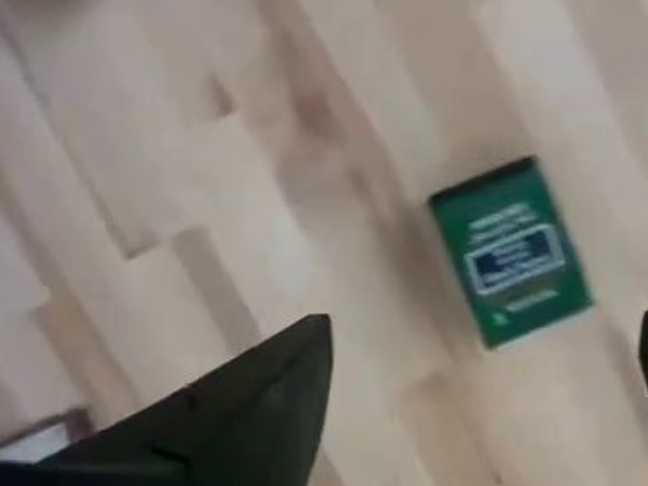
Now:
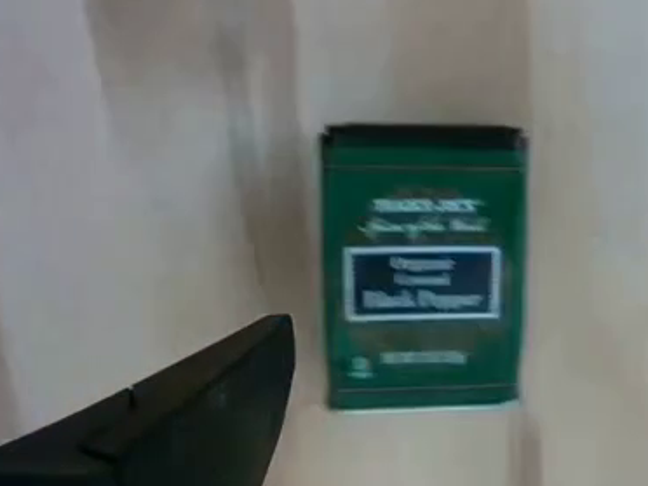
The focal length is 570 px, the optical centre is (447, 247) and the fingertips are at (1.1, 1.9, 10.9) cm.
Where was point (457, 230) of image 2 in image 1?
[522, 223]
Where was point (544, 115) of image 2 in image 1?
[542, 142]
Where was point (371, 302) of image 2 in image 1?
[490, 279]
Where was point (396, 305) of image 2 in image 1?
[504, 276]
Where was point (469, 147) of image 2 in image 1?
[509, 176]
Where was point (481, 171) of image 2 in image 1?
[521, 186]
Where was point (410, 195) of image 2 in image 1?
[487, 214]
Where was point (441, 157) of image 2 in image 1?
[497, 187]
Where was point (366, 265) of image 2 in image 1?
[479, 260]
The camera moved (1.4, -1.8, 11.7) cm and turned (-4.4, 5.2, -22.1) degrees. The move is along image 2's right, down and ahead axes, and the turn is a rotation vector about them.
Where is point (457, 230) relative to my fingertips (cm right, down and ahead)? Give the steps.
In image 1: (522, 223)
Lens distortion: small
With the camera's turn undone = (522, 223) rotated by (4.4, -5.2, 22.1) degrees = (483, 200)
Shift in y = 200 - 230 = -30 px
Pixels from centre = 200 - 247 = -47 px
Depth = (focal length · move down - pixels from centre · move ahead) / shift = (570 · (-1.8) - (-47) · 11.7) / (-30) = (-1026 - (-549.9)) / (-30) = -476.1 / (-30) = 15.9 cm
Right of the camera = (x - centre x) · depth / focal length = (457 - 447) · 15.9 / 570 = 0.3 cm
Down from the camera = (y - centre y) · depth / focal length = (230 - 247) · 15.9 / 570 = -0.5 cm
From the fingertips = (right, down, depth) - fingertips = (0.3, -0.5, 15.9) - (1.1, 1.9, 10.9) = (-0.8, -2.4, 5.0) cm
Would the fingertips close on that exact spot? no
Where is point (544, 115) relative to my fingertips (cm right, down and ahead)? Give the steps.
In image 1: (542, 142)
Lens distortion: small, but the shift is too small to rely on once the turn is undone
Estimated depth ≈ 18.4 cm
Right of the camera = (x - centre x) · depth / focal length = (544 - 447) · 18.4 / 570 = 3.1 cm
Down from the camera = (y - centre y) · depth / focal length = (115 - 247) · 18.4 / 570 = -4.3 cm
From the fingertips = (right, down, depth) - fingertips = (3.1, -4.3, 18.4) - (1.1, 1.9, 10.9) = (2.0, -6.2, 7.5) cm
Would the fingertips close on that exact spot? no
